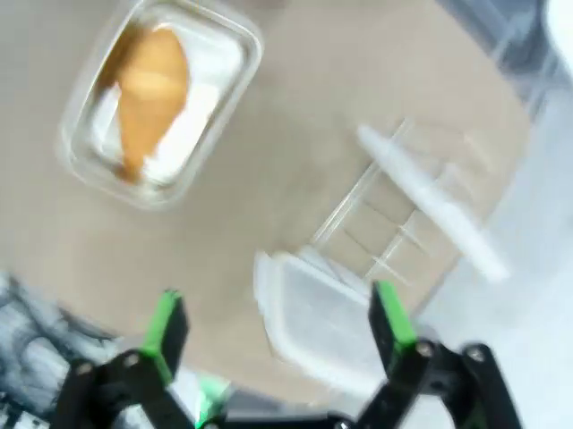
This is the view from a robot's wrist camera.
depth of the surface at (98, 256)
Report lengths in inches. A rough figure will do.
It's about 13 in away.

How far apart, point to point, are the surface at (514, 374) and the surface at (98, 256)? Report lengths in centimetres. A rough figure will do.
Close to 134 cm.

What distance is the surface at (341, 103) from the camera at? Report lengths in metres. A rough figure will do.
Looks like 0.33 m.

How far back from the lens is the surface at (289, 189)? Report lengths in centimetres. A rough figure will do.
The camera is 35 cm from the surface at (289, 189).

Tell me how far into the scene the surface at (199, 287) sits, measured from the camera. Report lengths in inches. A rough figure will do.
About 14 in.

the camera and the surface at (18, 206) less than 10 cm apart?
Nope.

